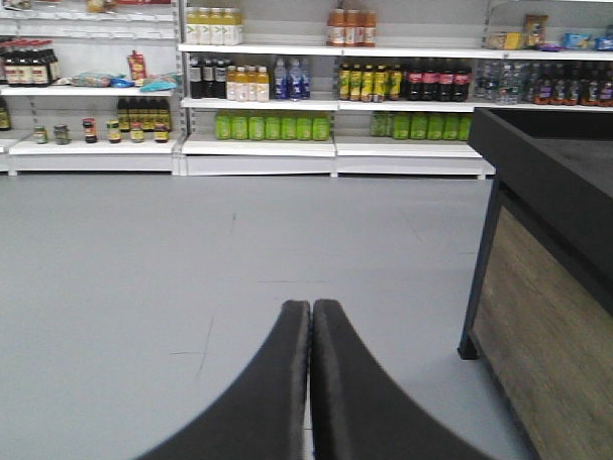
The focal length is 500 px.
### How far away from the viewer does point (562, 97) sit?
Looks like 296 cm.

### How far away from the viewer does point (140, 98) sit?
Looks like 308 cm.

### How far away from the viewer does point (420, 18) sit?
Looks like 301 cm.

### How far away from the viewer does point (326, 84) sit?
Looks like 318 cm.

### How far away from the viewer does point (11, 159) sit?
Looks like 286 cm.

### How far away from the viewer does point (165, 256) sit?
Looks like 207 cm.

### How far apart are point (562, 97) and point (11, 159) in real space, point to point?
Roughly 322 cm.

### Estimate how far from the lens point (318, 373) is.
Around 10 cm.

